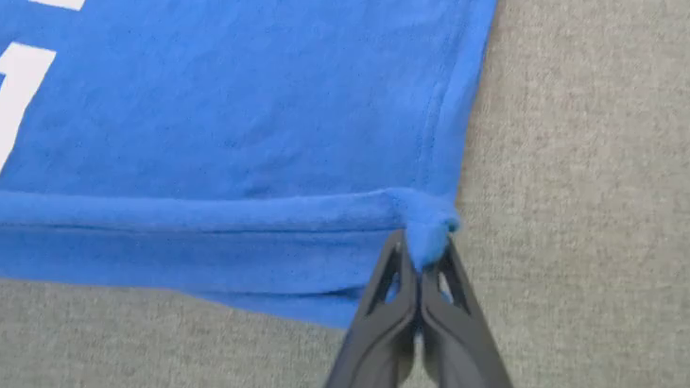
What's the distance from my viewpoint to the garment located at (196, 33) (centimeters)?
21 cm
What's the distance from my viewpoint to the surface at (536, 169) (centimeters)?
17 cm
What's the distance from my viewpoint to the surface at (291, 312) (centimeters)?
17 cm
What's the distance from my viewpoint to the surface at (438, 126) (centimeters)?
18 cm
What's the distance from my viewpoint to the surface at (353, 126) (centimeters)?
18 cm
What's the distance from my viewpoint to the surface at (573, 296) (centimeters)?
16 cm
